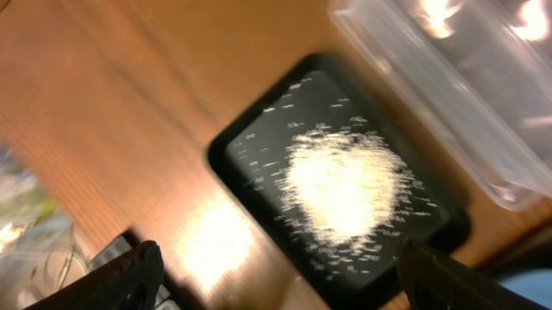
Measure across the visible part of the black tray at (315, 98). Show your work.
Real size: about 20.4 cm
Opposite edges: (275, 242), (400, 136)
Size in the image = sqrt((400 - 275)^2 + (242 - 136)^2) = 164 px
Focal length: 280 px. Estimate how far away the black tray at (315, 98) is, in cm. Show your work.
Distance from the camera = focal length * real size / size in the image = 280 * 20.4 / 164 = 34.8 cm
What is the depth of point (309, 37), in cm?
34.9
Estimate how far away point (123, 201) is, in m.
0.386
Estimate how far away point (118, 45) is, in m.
0.377
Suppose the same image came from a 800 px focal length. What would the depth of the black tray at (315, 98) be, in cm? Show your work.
Distance from the camera = focal length * real size / size in the image = 800 * 20.4 / 164 = 99.5 cm
